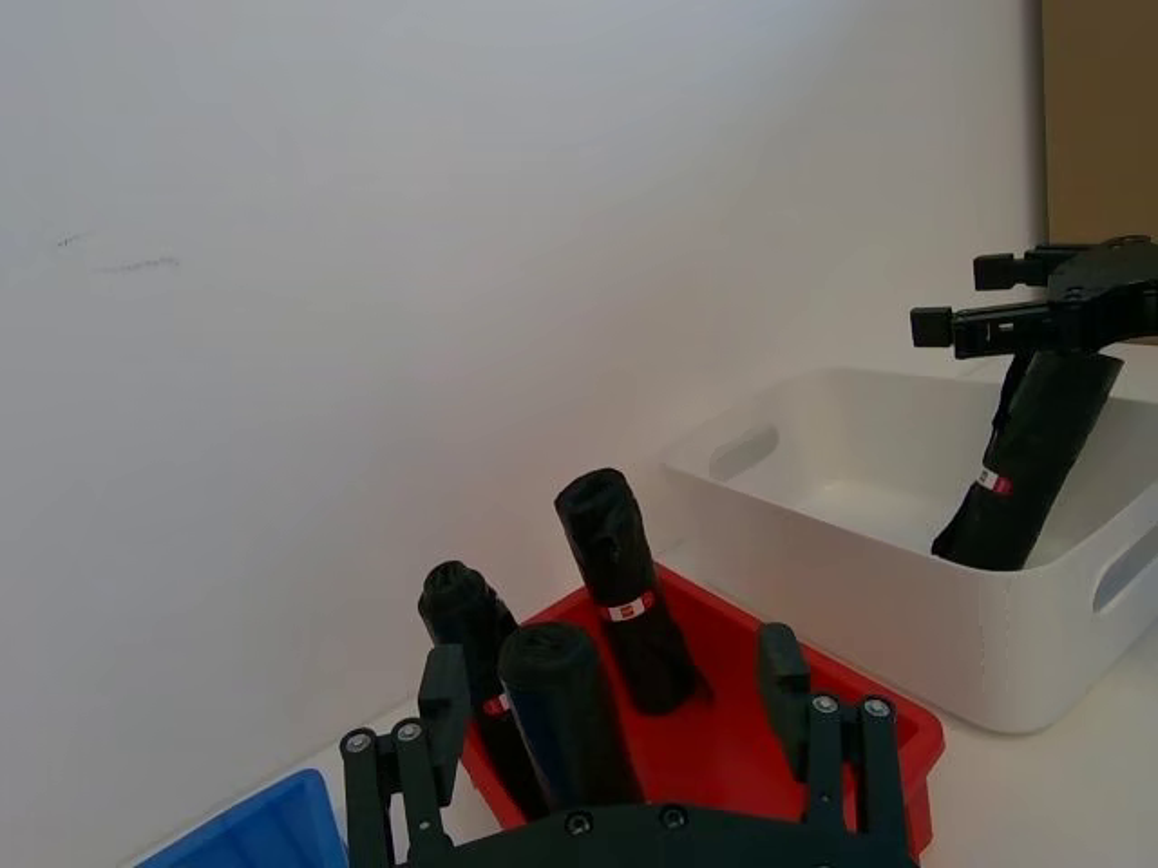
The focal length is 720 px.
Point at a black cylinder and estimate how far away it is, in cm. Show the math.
Position in the image: (552, 673)
Edges: (523, 733), (614, 703)
Apparent size = sqrt((614 - 523)^2 + (733 - 703)^2) = 96 px
True size ≈ 3.8 cm
Distance from the camera = focal length * true size / apparent size = 720 * 3.8 / 96 = 28.5 cm
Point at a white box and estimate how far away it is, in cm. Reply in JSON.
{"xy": [822, 487], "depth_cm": 63.3}
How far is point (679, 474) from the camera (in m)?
0.507
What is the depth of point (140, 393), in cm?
41.8
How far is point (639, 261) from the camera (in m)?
0.570
